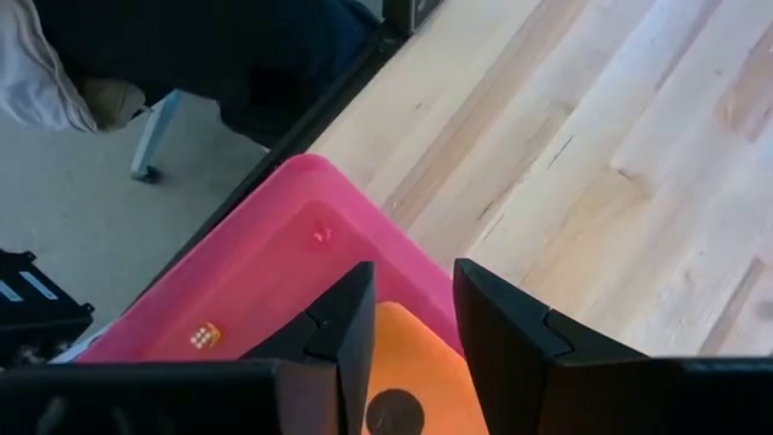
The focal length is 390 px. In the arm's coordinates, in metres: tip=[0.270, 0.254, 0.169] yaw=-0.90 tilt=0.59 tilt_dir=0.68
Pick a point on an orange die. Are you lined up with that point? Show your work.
Orange die: at (405, 375)
Going straight down, the gripper lands at: (401, 297)
Offset right in the picture ≈ -0.005 m
Offset up in the picture ≈ -0.027 m
Picture right, in the arm's axes = (cos(yaw), sin(yaw)) = (cos(-0.90), sin(-0.90)) = (0.622, -0.783)
Picture up, in the arm's axes = (-sin(yaw), cos(yaw)) = (0.783, 0.622)
Move = offset right · picture right + offset up · picture up = -0.005 · (0.622, -0.783) + (-0.027) · (0.783, 0.622) = (-0.024, -0.013) m
Goal = tip + move = (0.270, 0.254) + (-0.024, -0.013) = (0.246, 0.241) m
Distance to move = √((-0.024)² + (-0.013)²) = 0.027 m
Lined up (within 0.02 m)? 0.027 ≥ 0.02, so no
